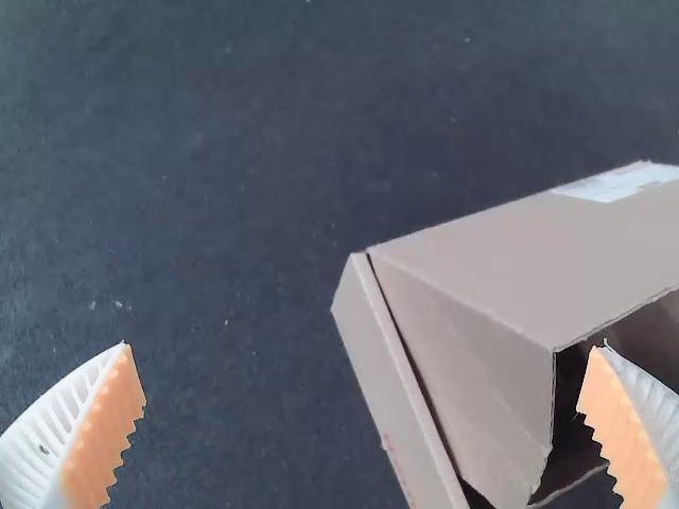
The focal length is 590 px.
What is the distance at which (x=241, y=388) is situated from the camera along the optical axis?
29.9 centimetres

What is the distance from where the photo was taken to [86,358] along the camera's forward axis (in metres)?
0.288

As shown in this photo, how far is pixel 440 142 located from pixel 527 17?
159 mm

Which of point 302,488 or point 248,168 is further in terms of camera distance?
point 248,168

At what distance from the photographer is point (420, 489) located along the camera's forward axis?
25.8 cm

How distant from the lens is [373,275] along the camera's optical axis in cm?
25.0

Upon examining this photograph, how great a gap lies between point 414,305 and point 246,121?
0.627 feet

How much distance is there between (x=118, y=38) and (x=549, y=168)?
31.7 centimetres

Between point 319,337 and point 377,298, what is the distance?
0.077 metres

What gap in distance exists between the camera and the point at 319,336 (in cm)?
31.6

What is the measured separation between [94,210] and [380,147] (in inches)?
7.11

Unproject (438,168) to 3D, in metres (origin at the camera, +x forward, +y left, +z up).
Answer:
(0.361, -0.045, 0.061)

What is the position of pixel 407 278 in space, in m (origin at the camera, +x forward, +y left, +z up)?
(0.217, -0.015, -0.005)

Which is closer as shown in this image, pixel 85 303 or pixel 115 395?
pixel 115 395

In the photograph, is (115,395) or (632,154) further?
(632,154)

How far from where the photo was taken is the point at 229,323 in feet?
1.015

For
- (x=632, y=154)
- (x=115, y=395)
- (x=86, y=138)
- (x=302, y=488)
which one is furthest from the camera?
(x=632, y=154)

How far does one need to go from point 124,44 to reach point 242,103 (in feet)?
0.351

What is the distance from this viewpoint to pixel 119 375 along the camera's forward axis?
0.115m

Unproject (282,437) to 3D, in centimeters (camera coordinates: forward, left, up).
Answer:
(29.4, 4.4, -9.0)

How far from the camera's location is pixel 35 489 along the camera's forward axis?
78 mm

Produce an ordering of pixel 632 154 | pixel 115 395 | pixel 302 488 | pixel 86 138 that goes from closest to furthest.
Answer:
pixel 115 395
pixel 302 488
pixel 86 138
pixel 632 154

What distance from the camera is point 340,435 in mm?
300
